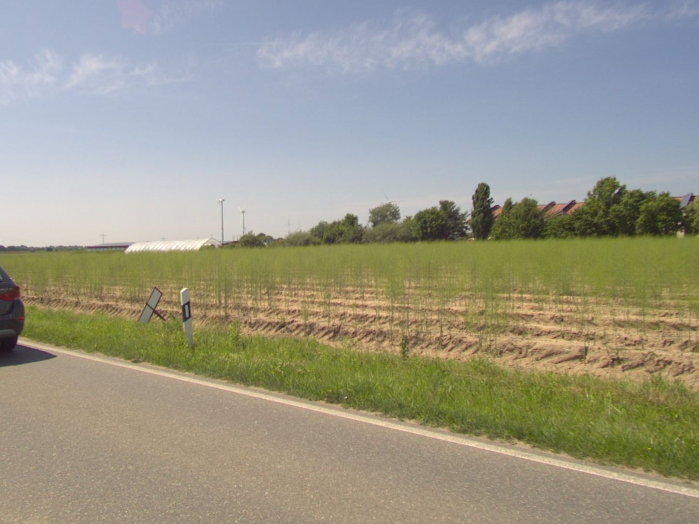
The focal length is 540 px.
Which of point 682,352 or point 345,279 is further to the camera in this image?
point 345,279

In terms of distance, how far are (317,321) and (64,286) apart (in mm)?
7682

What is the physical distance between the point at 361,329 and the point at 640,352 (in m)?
4.49

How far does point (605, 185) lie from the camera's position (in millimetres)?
83549

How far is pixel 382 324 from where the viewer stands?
41.1 ft

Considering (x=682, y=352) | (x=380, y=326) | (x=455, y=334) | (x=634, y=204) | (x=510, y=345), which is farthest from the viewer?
(x=634, y=204)

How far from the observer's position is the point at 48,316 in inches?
246

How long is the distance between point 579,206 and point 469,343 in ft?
271

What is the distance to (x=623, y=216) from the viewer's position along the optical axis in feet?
264

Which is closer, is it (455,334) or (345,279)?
(455,334)

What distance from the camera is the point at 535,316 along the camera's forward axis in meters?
12.5

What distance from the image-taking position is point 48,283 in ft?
20.6

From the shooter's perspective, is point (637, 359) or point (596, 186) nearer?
point (637, 359)

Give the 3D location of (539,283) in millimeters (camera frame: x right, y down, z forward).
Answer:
(4779, 528, 14673)

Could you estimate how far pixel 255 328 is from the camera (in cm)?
1190

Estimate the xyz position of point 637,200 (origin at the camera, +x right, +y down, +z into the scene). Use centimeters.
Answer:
(3900, -831, 8012)

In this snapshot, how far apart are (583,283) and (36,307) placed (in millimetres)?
10535

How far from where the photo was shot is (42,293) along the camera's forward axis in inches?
241

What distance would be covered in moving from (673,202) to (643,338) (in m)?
78.1

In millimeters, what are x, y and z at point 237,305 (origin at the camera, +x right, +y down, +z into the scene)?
(-3245, 1234, 15343)

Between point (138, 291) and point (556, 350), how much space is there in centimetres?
1100

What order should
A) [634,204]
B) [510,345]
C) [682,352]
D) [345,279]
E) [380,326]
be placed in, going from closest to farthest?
[682,352] → [510,345] → [380,326] → [345,279] → [634,204]

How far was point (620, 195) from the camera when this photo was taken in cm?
8368
